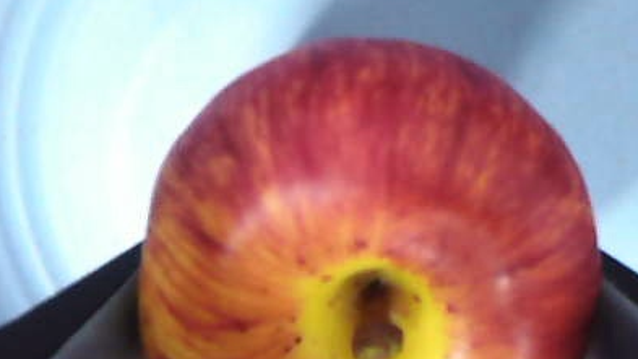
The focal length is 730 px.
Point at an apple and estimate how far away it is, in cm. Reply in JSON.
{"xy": [374, 265], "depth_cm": 9.2}
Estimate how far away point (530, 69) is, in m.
0.16
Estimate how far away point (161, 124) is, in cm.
17.1
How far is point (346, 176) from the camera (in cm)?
9.0
